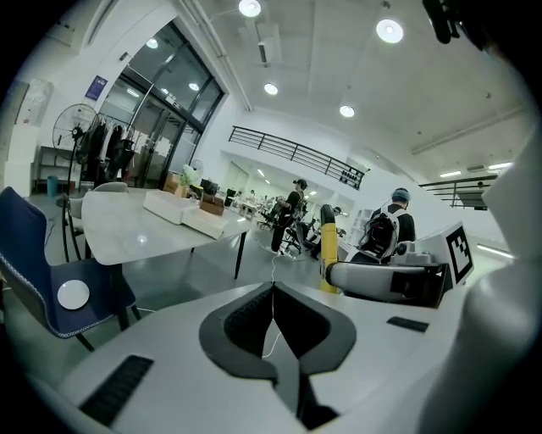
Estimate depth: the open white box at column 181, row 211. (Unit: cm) 53.9 centimetres
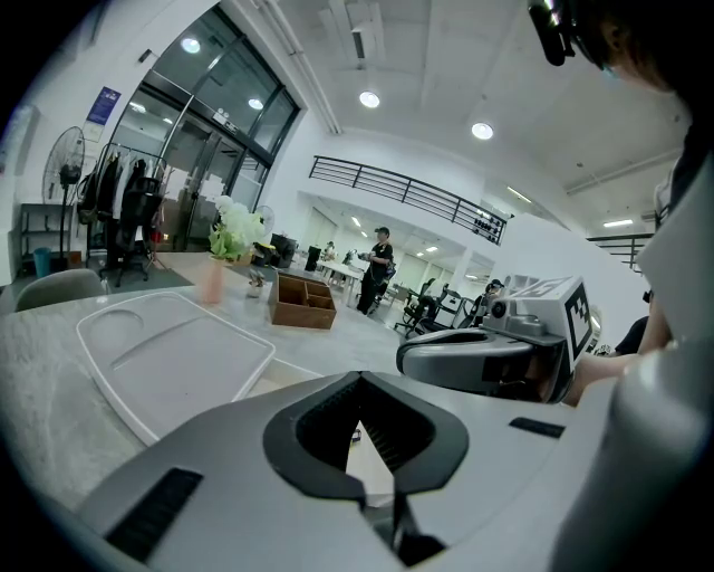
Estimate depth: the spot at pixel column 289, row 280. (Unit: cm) 54.1 centimetres
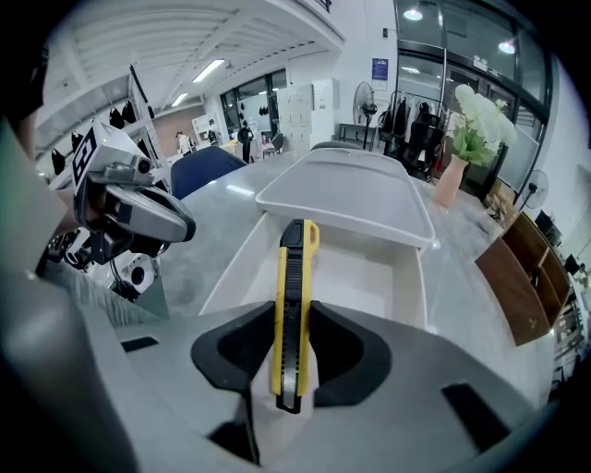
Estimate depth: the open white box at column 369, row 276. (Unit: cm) 15.1 centimetres
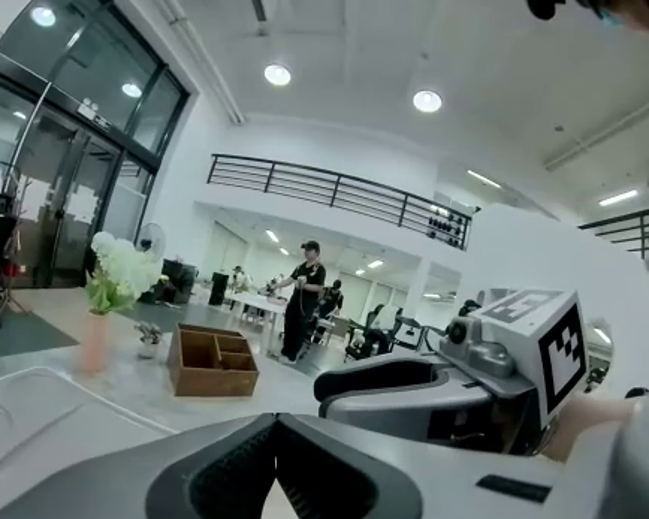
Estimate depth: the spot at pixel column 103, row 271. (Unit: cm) 26.9 centimetres
